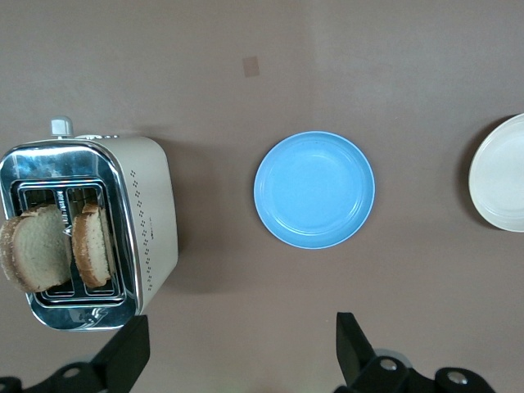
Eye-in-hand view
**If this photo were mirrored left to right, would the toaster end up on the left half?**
no

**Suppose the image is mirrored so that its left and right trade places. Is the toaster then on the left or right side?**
right

